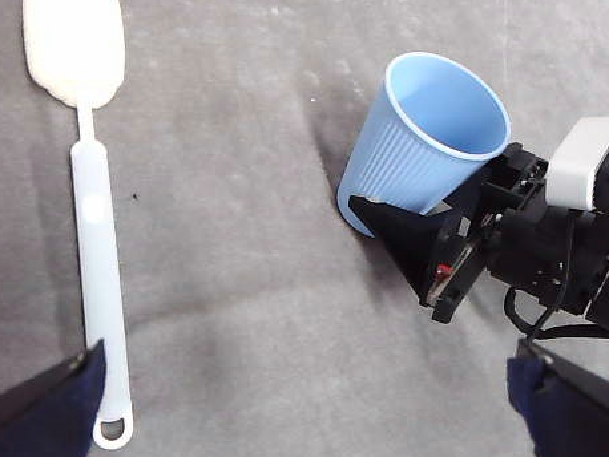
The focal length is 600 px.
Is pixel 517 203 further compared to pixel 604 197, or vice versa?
pixel 517 203

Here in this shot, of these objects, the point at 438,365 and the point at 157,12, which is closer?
the point at 438,365

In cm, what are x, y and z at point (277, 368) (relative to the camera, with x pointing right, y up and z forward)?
(-1.6, -8.2, 34.9)

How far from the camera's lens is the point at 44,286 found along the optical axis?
0.313m

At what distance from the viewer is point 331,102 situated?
1.572ft

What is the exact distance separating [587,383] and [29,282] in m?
0.279

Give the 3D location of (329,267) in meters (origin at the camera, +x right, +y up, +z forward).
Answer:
(0.016, -0.026, 0.401)

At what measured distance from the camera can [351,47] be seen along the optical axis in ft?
1.720

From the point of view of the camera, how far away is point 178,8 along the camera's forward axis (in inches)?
17.83

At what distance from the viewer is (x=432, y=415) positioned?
383 mm

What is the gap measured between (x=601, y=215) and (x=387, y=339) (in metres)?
0.151

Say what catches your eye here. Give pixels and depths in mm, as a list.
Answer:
- brush (95,251): 316 mm

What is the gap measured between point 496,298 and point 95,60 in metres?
0.324

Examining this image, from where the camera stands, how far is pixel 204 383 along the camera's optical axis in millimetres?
326

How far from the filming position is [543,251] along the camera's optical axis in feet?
1.065

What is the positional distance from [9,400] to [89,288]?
21.6 centimetres

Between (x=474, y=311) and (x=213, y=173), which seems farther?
(x=474, y=311)

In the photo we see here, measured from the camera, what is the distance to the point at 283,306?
371 millimetres
